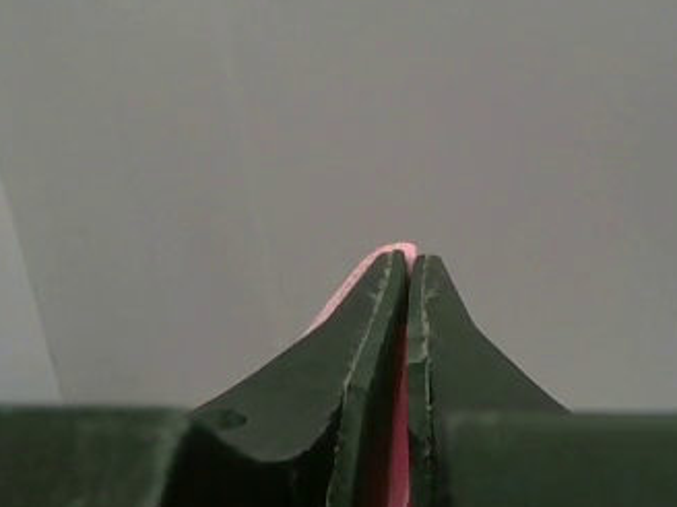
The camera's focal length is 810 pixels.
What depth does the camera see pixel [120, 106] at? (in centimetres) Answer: 105.0cm
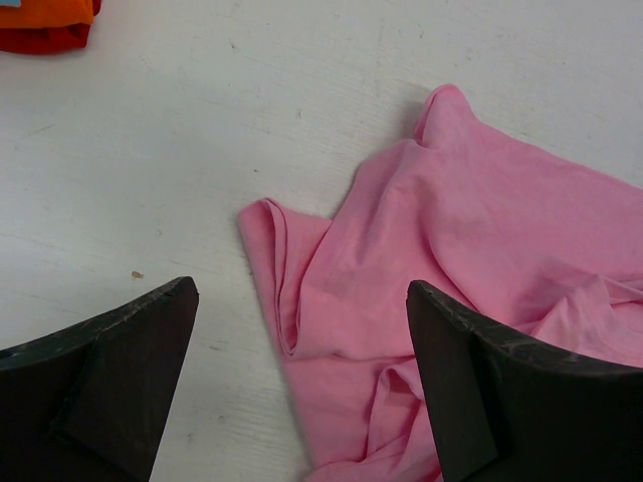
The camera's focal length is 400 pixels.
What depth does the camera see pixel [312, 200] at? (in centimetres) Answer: 27.5cm
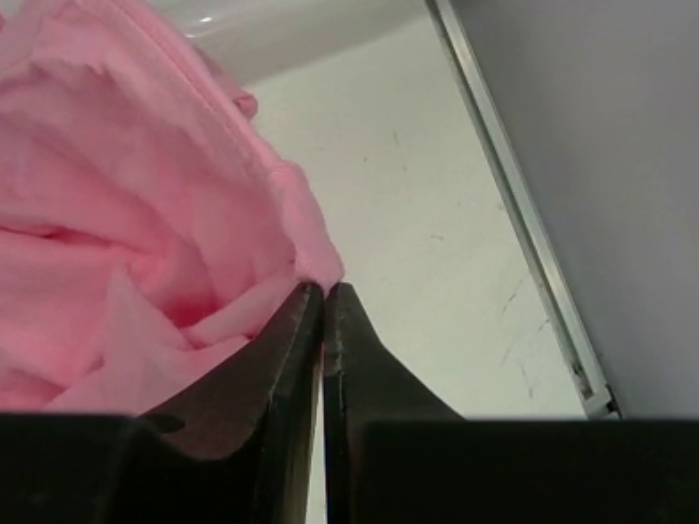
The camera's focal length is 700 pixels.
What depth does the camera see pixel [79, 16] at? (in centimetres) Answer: 18.5cm
